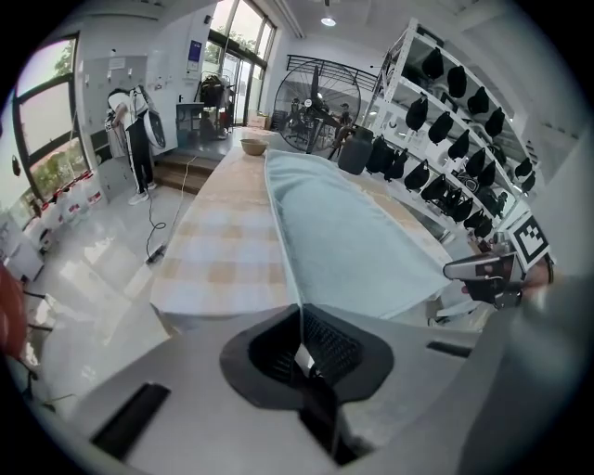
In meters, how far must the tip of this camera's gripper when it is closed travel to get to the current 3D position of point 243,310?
0.075

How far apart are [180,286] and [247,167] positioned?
389mm

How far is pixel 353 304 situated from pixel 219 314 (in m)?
0.146

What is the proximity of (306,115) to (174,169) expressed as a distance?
2015 mm

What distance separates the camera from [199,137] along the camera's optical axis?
242.3 cm

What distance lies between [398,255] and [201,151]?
2801 mm

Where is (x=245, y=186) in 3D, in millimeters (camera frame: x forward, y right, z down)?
(313, -126, -115)

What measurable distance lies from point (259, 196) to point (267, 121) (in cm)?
561.8

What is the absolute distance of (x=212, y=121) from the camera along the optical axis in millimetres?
2431

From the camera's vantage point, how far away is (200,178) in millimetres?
1526

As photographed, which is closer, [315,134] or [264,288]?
[264,288]

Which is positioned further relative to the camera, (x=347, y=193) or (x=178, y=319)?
(x=347, y=193)

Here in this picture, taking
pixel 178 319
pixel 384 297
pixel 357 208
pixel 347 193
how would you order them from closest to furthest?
1. pixel 178 319
2. pixel 384 297
3. pixel 357 208
4. pixel 347 193

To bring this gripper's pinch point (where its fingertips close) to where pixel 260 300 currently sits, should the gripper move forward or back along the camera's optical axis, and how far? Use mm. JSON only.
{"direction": "forward", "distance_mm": 36}

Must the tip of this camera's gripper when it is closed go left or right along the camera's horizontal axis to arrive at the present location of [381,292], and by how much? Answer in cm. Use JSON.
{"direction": "right", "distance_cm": 10.1}

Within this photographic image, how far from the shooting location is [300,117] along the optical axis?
102.3cm

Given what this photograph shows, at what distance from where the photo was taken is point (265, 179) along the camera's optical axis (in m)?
0.358

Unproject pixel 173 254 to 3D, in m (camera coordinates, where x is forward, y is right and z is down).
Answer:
(0.153, -0.170, 0.026)

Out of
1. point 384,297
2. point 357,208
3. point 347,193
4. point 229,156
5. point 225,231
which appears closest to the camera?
point 384,297

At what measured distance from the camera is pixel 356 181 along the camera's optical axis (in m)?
0.568

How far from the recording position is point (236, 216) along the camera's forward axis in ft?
0.766

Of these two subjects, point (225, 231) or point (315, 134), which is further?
point (315, 134)

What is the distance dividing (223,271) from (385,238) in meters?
0.293

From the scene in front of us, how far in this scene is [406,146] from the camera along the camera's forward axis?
77.2cm

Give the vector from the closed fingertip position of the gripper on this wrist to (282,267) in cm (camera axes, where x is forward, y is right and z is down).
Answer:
(7.3, -2.9, -1.0)

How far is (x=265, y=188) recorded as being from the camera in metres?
0.326

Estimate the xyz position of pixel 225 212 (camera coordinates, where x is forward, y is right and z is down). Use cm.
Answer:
(23.4, -13.1, -4.0)
